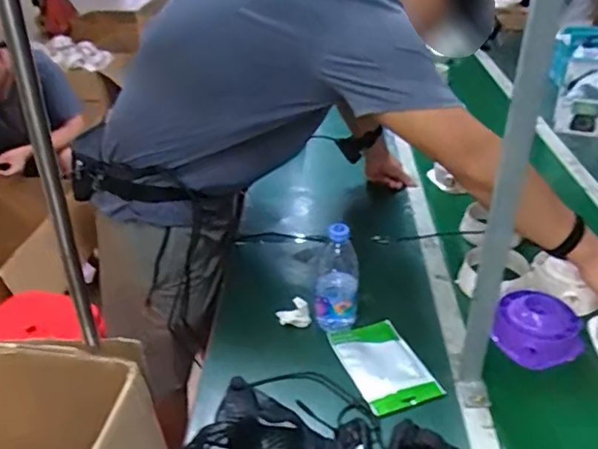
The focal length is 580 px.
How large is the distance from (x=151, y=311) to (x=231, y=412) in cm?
51.4

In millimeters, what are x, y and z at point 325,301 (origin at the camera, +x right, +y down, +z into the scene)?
(43, 123, 932)

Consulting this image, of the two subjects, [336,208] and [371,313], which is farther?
[336,208]

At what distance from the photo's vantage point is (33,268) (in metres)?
1.473

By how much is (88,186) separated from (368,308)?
55.2 centimetres

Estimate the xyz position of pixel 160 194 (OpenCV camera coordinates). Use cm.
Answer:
(-25.0, -5.4, 105.0)

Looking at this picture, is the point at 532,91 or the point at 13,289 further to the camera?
the point at 13,289

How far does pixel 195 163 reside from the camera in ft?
3.357

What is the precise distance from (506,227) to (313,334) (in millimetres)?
369

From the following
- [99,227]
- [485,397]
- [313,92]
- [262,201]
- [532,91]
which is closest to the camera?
[532,91]

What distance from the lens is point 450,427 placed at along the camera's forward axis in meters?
0.815

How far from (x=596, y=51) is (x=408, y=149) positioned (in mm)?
628

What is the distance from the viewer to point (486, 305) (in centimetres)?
83.4

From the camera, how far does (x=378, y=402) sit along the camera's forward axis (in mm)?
842

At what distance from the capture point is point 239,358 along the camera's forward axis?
0.975 metres

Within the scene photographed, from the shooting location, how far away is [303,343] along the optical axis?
96.4 centimetres

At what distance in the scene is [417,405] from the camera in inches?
33.05

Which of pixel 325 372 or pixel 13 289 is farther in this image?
pixel 13 289

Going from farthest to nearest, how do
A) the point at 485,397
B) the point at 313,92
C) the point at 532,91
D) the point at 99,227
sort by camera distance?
the point at 99,227, the point at 313,92, the point at 485,397, the point at 532,91

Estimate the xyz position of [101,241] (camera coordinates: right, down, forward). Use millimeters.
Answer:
(-388, 34, 1140)

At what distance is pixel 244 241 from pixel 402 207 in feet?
1.199

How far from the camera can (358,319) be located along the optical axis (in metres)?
0.976

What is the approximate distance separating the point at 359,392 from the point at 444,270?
14.69 inches
